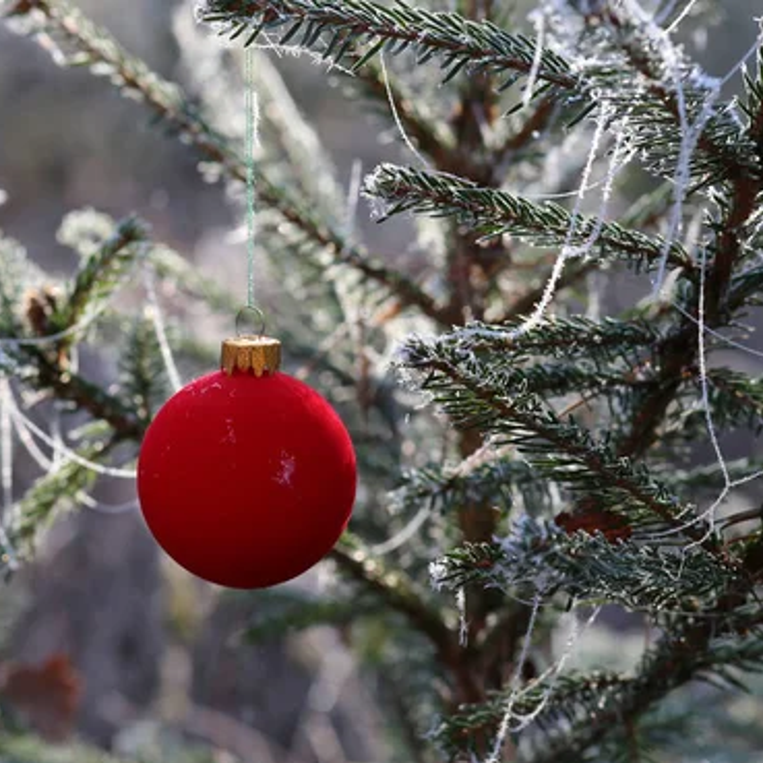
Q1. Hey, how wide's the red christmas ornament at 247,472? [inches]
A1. Roughly 2.2 inches

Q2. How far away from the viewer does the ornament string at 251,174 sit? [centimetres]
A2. Roughly 40.1 centimetres

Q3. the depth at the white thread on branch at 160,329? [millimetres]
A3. Roughly 473 millimetres

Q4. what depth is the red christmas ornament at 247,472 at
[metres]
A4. Roughly 0.396 metres

